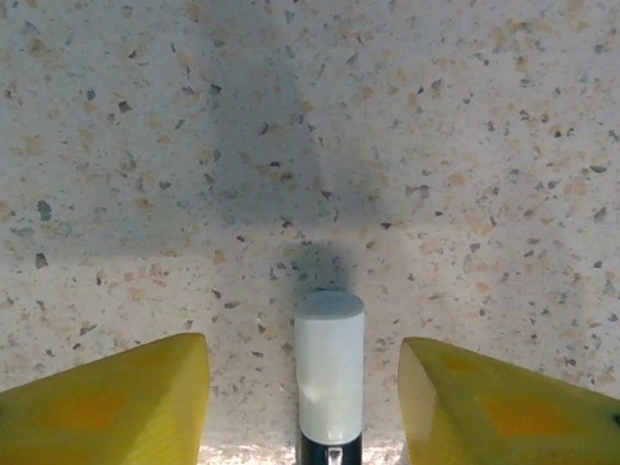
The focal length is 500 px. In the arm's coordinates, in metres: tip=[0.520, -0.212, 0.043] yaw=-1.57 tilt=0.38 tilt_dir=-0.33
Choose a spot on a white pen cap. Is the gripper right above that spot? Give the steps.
White pen cap: pixel (330, 365)
Spot straight below the gripper: (294, 332)
Offset right in the image ~ 0.008 m
Offset up in the image ~ -0.008 m
Image right, in the arm's axes = (cos(yaw), sin(yaw)) = (cos(-1.57), sin(-1.57)) = (0.001, -1.000)
Image up, in the arm's axes = (-sin(yaw), cos(yaw)) = (1.000, 0.001)
Move = offset right * image right + offset up * image up = 0.008 * (0.001, -1.000) + (-0.008) * (1.000, 0.001) = (-0.008, -0.008) m
Goal = tip + move = (0.520, -0.212) + (-0.008, -0.008) = (0.512, -0.220) m
Length of the move = sqrt((-0.008)**2 + (-0.008)**2) = 0.011 m
Lined up (within 0.02 m)? 0.011 < 0.02, so yes
